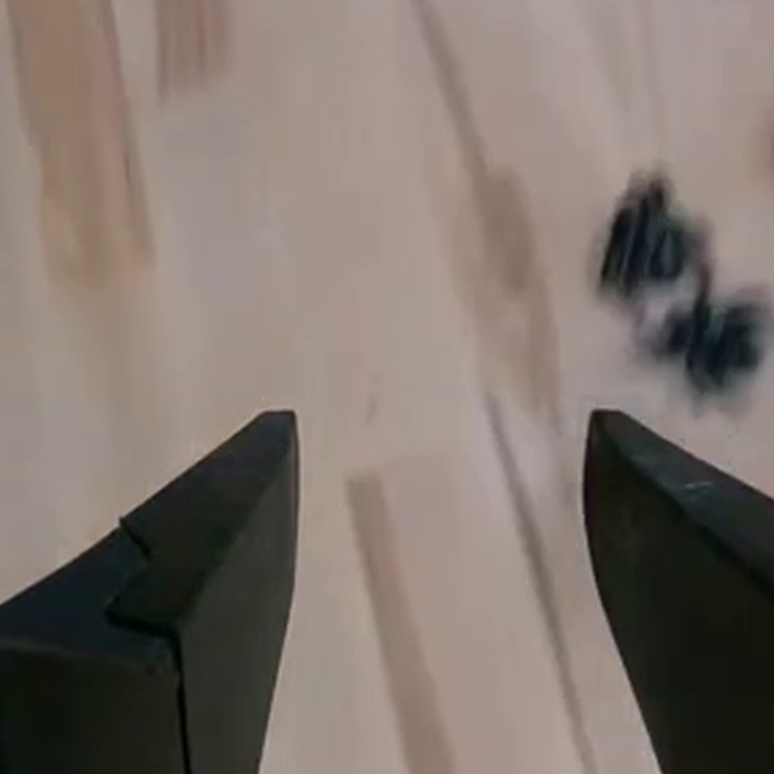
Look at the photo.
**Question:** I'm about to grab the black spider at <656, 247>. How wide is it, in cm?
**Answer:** 2.5 centimetres

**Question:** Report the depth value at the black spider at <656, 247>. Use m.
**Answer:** 0.204 metres

